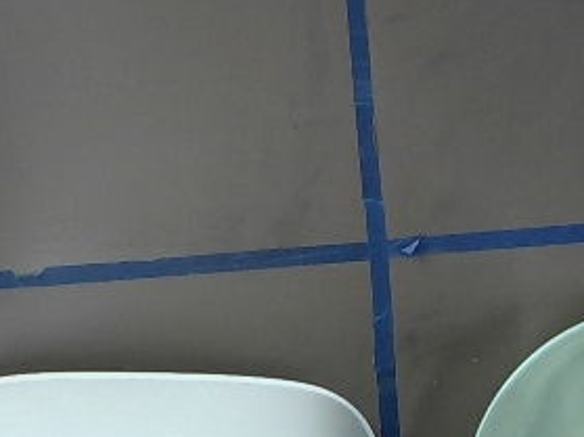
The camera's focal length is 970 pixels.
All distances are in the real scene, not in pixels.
[INFO] the point at (233, 335) → the point at (111, 396) length: 74 mm
[INFO] the point at (239, 80) range from camera: 504 mm
[INFO] depth of the point at (513, 268): 506 mm
[INFO] viewer distance to the point at (222, 139): 507 mm
[INFO] depth to the point at (233, 335): 515 mm
